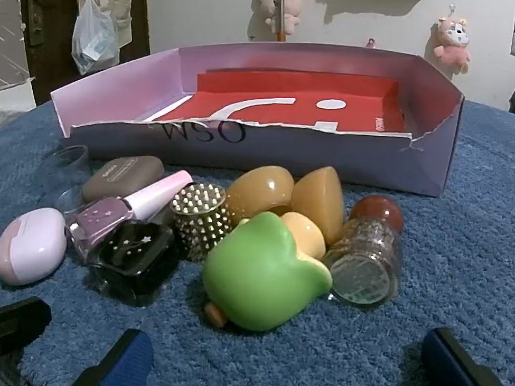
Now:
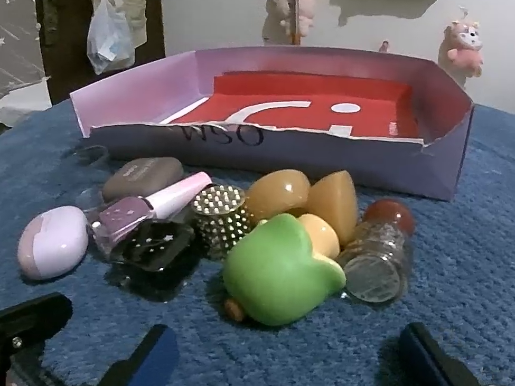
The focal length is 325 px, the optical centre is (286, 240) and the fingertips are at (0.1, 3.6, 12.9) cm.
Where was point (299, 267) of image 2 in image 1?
[283, 268]
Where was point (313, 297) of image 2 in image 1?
[298, 299]
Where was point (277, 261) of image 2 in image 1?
[259, 262]
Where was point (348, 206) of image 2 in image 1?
[334, 203]
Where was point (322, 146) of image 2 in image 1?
[307, 141]
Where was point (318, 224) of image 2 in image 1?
[303, 223]
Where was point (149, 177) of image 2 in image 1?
[128, 176]
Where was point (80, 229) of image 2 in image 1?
[57, 232]
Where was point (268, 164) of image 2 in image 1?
[251, 162]
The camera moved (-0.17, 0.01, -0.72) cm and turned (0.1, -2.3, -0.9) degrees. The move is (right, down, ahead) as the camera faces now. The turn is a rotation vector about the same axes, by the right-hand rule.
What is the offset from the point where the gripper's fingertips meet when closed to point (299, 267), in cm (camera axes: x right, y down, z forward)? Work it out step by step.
Same point in image 1: (283, 268)
Lens distortion: small
Corrected for the turn = (283, 268) rotated by (-0.1, 2.3, 0.9) degrees = (296, 269)
Disparity in x = 296 − 299 = -3 px, too small to triangulate
Estimated depth ≈ 11.8 cm
Right of the camera = (x − centre x) × depth / focal length = (299 − 286) × 11.8 / 325 = 0.5 cm
Down from the camera = (y − centre y) × depth / focal length = (267 − 240) × 11.8 / 325 = 1.0 cm
From the fingertips = (right, down, depth) − fingertips = (0.5, 1.0, 11.8) − (0.1, 3.6, 12.9) = (0.4, -2.6, -1.1) cm
Would closing now pinch that exact spot? no
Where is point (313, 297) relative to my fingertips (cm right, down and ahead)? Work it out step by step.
Same point in image 1: (298, 299)
Lens distortion: small
Corrected for the turn = (298, 299) rotated by (-0.1, 2.3, 0.9) degrees = (310, 300)
Disparity in x = 310 − 313 = -3 px, too small to triangulate
Estimated depth ≈ 12.1 cm
Right of the camera = (x − centre x) × depth / focal length = (313 − 286) × 12.1 / 325 = 1.0 cm
Down from the camera = (y − centre y) × depth / focal length = (297 − 240) × 12.1 / 325 = 2.1 cm
From the fingertips = (right, down, depth) − fingertips = (1.0, 2.1, 12.1) − (0.1, 3.6, 12.9) = (0.9, -1.5, -0.8) cm
Would closing now pinch that exact spot? maybe
